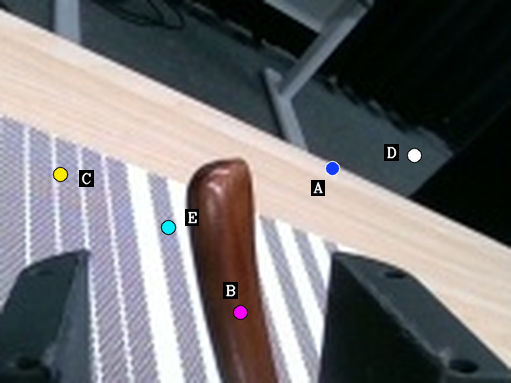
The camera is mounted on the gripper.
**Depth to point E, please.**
0.319 meters

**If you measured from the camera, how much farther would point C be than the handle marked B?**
0.192 meters

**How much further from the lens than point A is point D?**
2.237 meters

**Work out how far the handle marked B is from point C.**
0.210 meters

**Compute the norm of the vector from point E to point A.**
0.184 meters

